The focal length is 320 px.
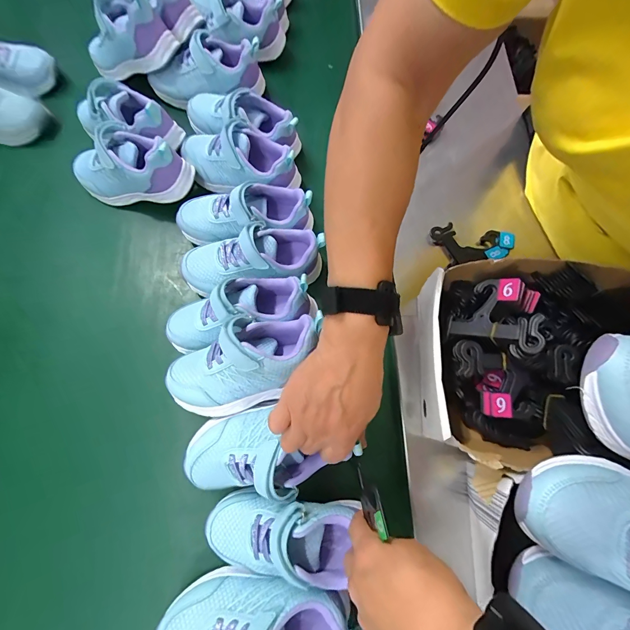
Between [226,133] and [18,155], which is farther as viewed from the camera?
[18,155]

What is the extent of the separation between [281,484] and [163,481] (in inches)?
9.92

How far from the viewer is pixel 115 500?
43.4 centimetres

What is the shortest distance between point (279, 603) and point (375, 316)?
27.6 centimetres

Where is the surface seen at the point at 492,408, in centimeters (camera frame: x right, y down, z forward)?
(17.2, 9.0, 30.9)

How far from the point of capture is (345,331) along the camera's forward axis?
10.01 inches

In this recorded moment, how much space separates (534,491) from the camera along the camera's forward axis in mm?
229

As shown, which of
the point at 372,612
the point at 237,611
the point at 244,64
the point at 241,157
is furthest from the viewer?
the point at 244,64

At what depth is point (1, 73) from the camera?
512 mm

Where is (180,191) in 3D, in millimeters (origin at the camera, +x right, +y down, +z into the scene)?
(-184, -168, 437)

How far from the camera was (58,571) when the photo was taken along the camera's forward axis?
1.303ft

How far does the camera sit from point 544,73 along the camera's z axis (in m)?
0.193

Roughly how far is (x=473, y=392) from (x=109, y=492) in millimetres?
490

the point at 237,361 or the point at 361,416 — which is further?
the point at 237,361

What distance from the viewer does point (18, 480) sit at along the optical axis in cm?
39.7

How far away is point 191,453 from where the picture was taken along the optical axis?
328 mm

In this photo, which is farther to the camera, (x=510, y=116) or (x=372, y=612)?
(x=510, y=116)

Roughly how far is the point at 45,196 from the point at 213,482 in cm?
50.8

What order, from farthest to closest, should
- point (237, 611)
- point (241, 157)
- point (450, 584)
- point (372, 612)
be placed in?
point (241, 157)
point (237, 611)
point (372, 612)
point (450, 584)

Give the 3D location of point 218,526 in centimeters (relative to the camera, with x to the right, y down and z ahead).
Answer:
(-9.8, 21.5, 32.5)

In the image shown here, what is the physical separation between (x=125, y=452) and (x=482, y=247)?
56.8 centimetres

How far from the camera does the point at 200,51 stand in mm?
470

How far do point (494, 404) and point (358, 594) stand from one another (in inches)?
7.87
